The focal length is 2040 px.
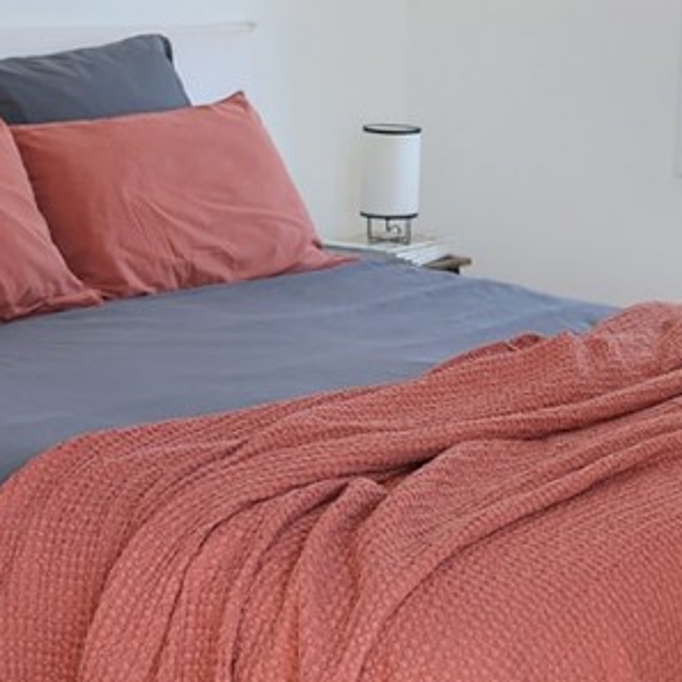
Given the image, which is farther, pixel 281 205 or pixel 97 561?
pixel 281 205

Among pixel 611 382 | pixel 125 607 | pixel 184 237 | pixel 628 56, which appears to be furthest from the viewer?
pixel 628 56

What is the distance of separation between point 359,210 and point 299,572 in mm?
3071

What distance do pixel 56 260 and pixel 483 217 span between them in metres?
1.90

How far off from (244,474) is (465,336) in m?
1.04

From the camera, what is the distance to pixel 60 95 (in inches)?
154

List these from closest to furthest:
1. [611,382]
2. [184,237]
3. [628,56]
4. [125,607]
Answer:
[125,607]
[611,382]
[184,237]
[628,56]

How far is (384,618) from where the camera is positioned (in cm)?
203

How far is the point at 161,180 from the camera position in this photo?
381 centimetres

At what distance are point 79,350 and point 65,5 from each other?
1390 millimetres

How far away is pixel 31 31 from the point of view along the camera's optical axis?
167 inches

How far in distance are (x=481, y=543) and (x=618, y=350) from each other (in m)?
0.88

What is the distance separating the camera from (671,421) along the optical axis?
2622 millimetres

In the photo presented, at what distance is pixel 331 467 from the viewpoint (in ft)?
7.86

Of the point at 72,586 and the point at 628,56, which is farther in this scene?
the point at 628,56

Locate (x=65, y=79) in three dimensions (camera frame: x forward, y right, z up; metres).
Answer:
(3.97, -0.54, 0.51)

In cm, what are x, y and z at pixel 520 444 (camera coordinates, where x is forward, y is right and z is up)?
(258, 22, -13)

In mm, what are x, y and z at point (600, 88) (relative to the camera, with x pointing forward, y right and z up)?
(4961, 619, 604)

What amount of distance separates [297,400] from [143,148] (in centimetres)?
116

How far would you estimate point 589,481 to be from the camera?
7.77 feet

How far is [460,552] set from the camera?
2.16m

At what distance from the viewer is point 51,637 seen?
7.72ft

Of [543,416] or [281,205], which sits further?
[281,205]
